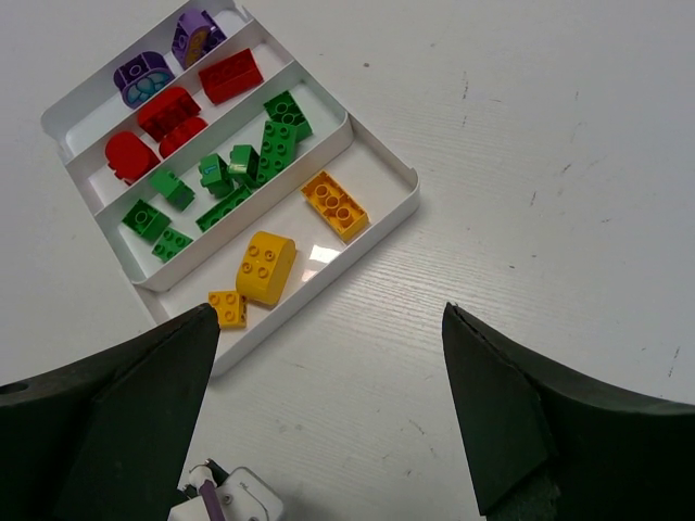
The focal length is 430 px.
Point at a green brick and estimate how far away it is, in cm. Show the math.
Location: (143, 219)
Opposite edges: (131, 209), (161, 232)
Size in the image = sqrt((161 - 131)^2 + (232 - 209)^2) = 38 px
Actual size: about 4.0 cm
Depth = focal length * actual size / size in the image = 430 * 4.0 / 38 = 45.3 cm
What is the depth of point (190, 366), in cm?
12.3
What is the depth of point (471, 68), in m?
0.44
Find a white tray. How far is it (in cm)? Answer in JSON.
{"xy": [90, 114], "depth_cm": 51.0}
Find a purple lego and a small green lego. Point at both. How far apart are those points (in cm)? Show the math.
Purple lego: pixel (143, 76), depth: about 45.6 cm
Small green lego: pixel (172, 241), depth: about 41.9 cm
Difference across the image: about 18.7 cm
Depth difference = 45.6 - 41.9 = 3.7 cm
Total distance = sqrt(difference across the image^2 + depth difference^2) = sqrt(18.7^2 + 3.7^2) = 19.1 cm
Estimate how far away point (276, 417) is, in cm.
37.8
